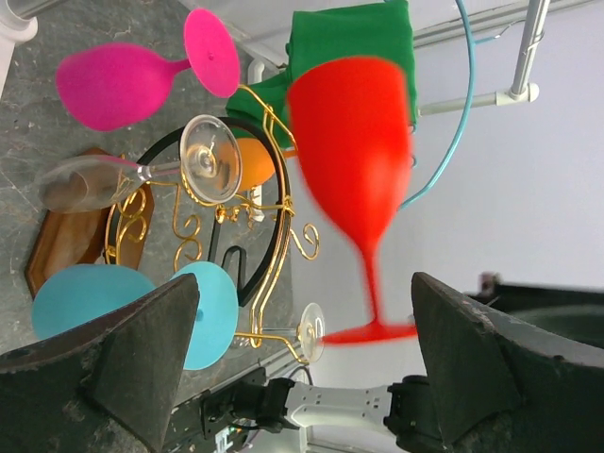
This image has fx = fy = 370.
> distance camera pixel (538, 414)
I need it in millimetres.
64 mm
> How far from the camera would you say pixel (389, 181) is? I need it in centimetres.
22.3 cm
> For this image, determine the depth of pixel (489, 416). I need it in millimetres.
81 mm
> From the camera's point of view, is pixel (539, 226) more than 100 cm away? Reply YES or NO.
NO
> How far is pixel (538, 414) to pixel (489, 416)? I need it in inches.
0.8 in
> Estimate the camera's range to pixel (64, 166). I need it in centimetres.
35.3 cm
